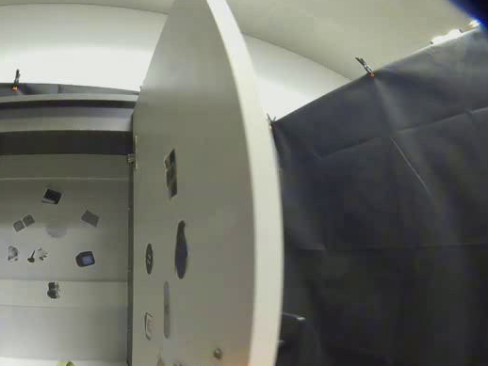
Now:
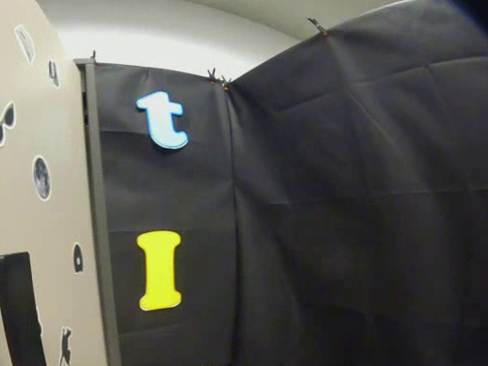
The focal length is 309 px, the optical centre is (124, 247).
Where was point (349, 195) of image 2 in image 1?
[383, 243]
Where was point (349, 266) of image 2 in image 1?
[376, 314]
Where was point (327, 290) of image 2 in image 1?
[352, 336]
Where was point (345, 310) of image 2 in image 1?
[367, 356]
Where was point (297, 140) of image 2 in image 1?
[337, 186]
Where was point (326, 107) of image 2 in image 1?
[367, 154]
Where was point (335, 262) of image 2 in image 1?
[363, 310]
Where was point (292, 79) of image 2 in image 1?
[336, 124]
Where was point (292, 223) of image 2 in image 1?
[326, 268]
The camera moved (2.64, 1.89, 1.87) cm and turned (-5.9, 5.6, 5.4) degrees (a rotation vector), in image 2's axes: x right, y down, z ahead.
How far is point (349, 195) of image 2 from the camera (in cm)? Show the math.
Same point in image 1: (383, 243)
Lens distortion: too large to triangulate
Depth by eye ≈ 63.7 cm
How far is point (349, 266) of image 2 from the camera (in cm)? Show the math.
Same point in image 1: (376, 314)
Lens distortion: too large to triangulate
Depth by eye ≈ 66.7 cm
